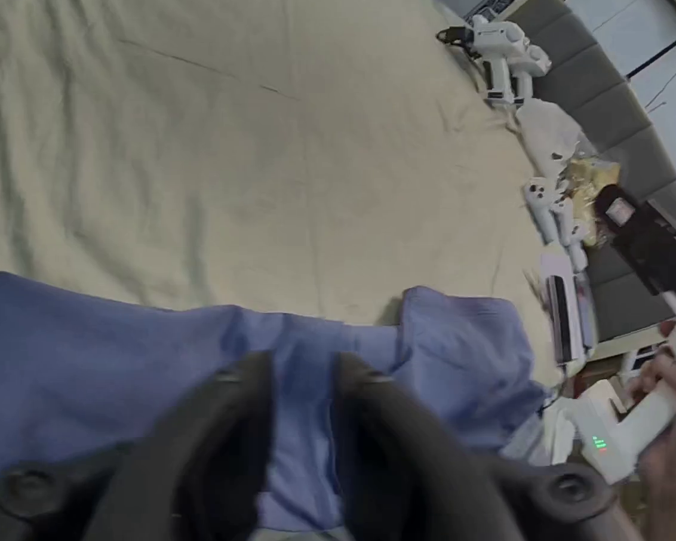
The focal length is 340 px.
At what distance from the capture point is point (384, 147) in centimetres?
36.7

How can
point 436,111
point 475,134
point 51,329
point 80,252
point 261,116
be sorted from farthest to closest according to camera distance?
point 475,134
point 436,111
point 261,116
point 80,252
point 51,329

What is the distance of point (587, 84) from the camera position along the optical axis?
723mm

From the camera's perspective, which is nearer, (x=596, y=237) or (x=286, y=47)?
(x=286, y=47)

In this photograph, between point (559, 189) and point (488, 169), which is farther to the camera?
point (559, 189)

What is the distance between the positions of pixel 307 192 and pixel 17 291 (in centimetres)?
22.6

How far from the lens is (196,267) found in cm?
20.5

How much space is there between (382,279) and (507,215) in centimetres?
35.0

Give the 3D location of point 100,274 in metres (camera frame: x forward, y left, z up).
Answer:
(0.166, 0.138, -0.008)

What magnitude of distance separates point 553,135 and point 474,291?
0.648 metres

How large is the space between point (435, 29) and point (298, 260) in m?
0.795

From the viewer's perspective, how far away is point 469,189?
0.467 meters

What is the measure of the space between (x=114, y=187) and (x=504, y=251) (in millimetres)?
494

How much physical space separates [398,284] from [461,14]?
9.896 feet

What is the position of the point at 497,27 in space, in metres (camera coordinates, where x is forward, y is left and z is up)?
(0.597, -0.394, 0.545)

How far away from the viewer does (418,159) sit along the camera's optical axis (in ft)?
1.318

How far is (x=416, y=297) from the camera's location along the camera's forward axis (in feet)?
0.966

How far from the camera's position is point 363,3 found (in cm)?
49.2

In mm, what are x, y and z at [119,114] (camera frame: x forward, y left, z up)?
(189, 156, 106)

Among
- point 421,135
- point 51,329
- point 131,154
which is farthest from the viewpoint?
point 421,135

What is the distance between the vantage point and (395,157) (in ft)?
1.222

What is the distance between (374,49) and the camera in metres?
0.440

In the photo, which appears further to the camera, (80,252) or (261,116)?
(261,116)
